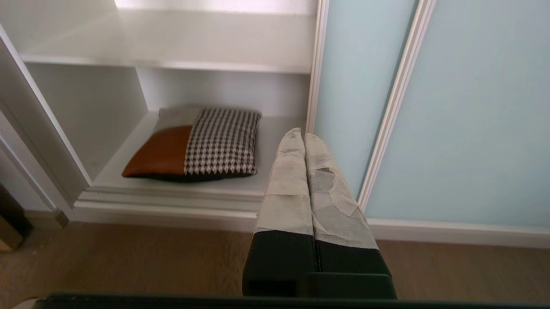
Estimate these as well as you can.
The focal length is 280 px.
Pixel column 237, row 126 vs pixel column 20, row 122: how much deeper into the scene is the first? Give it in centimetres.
34.5
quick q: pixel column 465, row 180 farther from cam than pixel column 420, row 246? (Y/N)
N
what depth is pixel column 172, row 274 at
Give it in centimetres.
82.1
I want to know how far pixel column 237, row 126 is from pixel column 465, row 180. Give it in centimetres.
76.2
